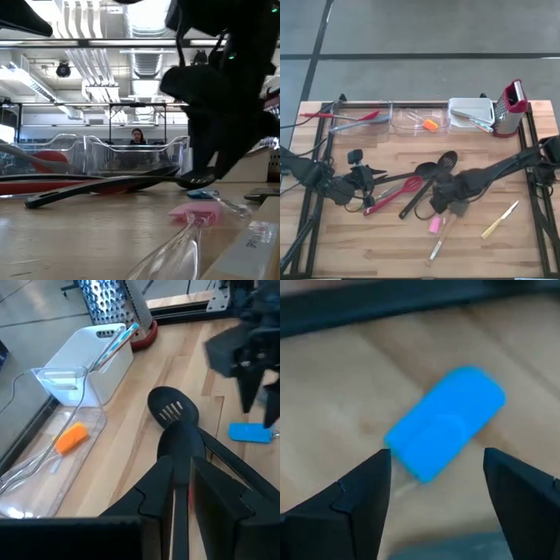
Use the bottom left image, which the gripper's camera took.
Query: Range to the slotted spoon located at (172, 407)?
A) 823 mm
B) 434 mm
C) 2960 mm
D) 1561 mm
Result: B
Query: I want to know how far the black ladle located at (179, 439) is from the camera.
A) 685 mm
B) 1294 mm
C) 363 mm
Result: C
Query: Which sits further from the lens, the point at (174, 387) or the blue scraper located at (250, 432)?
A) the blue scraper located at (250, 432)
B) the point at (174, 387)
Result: B
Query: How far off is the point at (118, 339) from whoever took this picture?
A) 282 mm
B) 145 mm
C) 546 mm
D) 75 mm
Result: C
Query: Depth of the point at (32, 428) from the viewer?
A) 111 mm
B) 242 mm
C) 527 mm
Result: C
